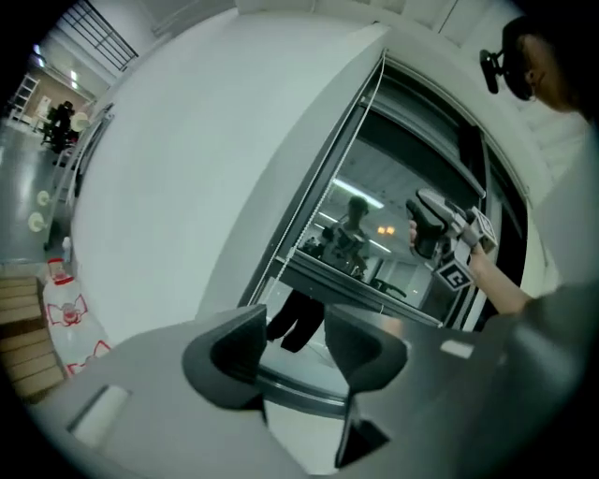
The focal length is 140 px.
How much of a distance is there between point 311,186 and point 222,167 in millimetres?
263

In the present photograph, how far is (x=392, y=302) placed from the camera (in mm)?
410

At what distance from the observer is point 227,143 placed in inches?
8.41

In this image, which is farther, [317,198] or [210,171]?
[317,198]

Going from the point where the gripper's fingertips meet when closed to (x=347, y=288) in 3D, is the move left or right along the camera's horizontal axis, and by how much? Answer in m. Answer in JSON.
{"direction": "right", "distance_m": 0.159}

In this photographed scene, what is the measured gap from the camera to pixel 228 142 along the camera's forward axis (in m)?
0.214

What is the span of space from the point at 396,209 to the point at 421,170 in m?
0.262

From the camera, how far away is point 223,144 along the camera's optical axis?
21.2 cm

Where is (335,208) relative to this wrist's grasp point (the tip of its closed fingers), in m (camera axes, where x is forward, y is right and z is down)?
(0.356, 0.124, -0.154)

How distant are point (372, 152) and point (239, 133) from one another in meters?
0.516

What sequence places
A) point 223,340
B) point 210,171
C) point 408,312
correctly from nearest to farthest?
point 223,340 → point 210,171 → point 408,312

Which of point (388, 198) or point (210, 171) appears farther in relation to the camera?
point (388, 198)

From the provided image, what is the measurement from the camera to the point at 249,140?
222mm

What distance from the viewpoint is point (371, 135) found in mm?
483

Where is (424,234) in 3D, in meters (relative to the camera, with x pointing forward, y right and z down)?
(0.234, 0.264, -0.007)

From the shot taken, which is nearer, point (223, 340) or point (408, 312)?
point (223, 340)

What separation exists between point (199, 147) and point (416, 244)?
0.459m

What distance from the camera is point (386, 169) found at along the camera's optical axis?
1.569 feet

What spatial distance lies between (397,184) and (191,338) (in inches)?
26.24

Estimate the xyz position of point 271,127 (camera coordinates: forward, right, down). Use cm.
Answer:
(22.8, -4.8, -21.1)

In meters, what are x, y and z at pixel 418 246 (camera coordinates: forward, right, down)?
(0.234, 0.248, 0.018)

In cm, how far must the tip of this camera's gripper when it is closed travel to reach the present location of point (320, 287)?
35.3

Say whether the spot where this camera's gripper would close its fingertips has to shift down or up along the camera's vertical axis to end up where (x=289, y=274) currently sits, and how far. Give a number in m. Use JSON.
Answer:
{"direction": "down", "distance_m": 0.066}

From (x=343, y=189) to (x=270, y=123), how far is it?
33.2 centimetres

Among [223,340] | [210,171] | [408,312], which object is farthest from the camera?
[408,312]

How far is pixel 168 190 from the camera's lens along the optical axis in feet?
0.584

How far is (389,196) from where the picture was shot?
46.7cm
